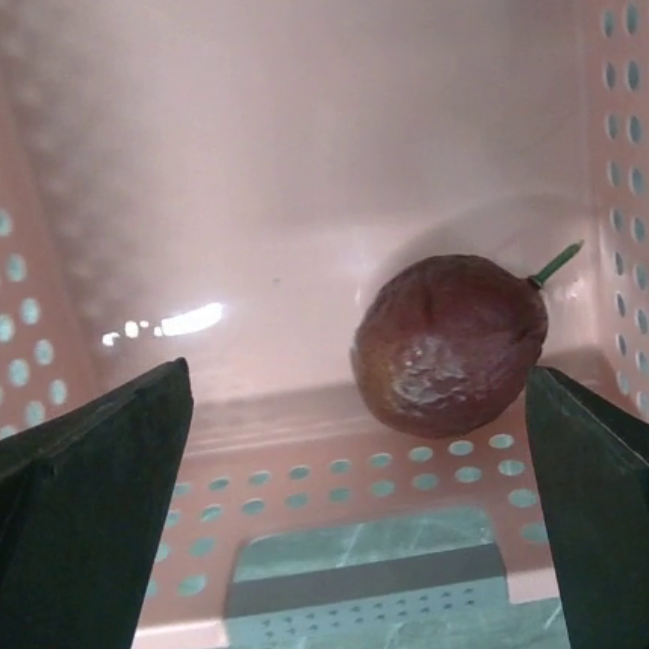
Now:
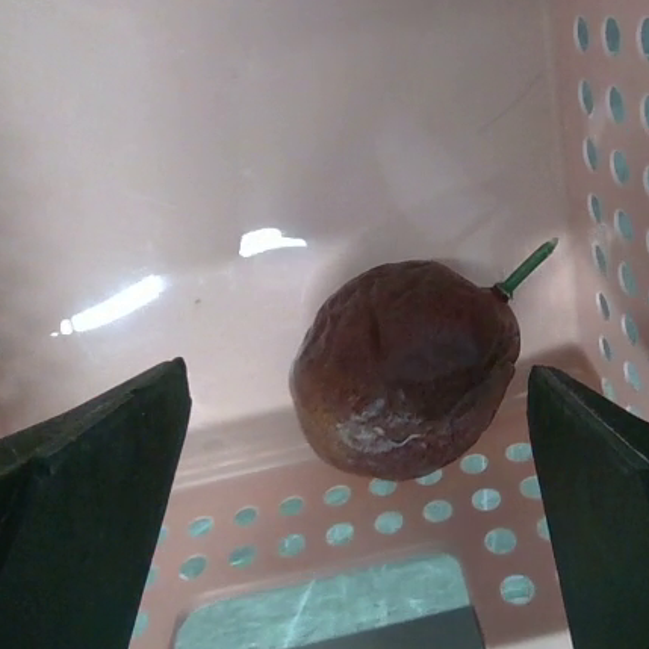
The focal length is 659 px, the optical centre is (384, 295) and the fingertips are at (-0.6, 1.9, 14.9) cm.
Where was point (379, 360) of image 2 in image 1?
[430, 324]
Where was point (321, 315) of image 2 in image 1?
[382, 292]
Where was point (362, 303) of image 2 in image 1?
[418, 282]
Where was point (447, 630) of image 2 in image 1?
[472, 562]
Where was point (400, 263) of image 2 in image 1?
[450, 255]
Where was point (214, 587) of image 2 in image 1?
[270, 524]
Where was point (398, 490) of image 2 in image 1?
[434, 458]
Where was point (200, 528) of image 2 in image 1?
[258, 480]
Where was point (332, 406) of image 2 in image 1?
[389, 360]
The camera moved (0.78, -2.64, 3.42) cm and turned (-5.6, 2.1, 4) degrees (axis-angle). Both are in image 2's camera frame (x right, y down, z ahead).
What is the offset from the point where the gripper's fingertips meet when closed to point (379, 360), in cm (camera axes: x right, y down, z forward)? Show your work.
Match in image 1: (430, 324)
Lens distortion: small
Without the rotation = (430, 324) rotated by (5.6, -2.1, -4) degrees = (405, 257)
Disparity in y = 257 − 360 = -103 px
Pixels from centre = 257 − 295 = -38 px
Depth = (focal length × move down − pixels from centre × move ahead) / disparity = (659 × (-2.64) − (-38) × 3.42) / (-103) = (-1739.76 − (-129.96)) / (-103) = -1609.8 / (-103) = 15.6 cm
Right of the camera = (x − centre x) × depth / focal length = (379 − 384) × 15.6 / 659 = -0.1 cm
Down from the camera = (y − centre y) × depth / focal length = (360 − 295) × 15.6 / 659 = 1.5 cm
From the fingertips = (right, down, depth) − fingertips = (-0.1, 1.5, 15.6) − (-0.6, 1.9, 14.9) = (0.5, -0.4, 0.7) cm
Between the fingers? maybe
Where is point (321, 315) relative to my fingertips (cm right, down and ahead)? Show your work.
Match in image 1: (382, 292)
Lens distortion: small
Without the rotation = (382, 292) rotated by (5.6, -2.1, -4) degrees = (355, 228)
Disparity in y = 228 − 315 = -87 px
Pixels from centre = 228 − 295 = -67 px
Depth = (focal length × move down − pixels from centre × move ahead) / disparity = (659 × (-2.64) − (-67) × 3.42) / (-87) = (-1739.76 − (-229.14)) / (-87) = -1510.62 / (-87) = 17.4 cm
Right of the camera = (x − centre x) × depth / focal length = (321 − 384) × 17.4 / 659 = -1.7 cm
Down from the camera = (y − centre y) × depth / focal length = (315 − 295) × 17.4 / 659 = 0.5 cm
From the fingertips = (right, down, depth) − fingertips = (-1.7, 0.5, 17.4) − (-0.6, 1.9, 14.9) = (-1.1, -1.4, 2.5) cm
Between the fingers? no
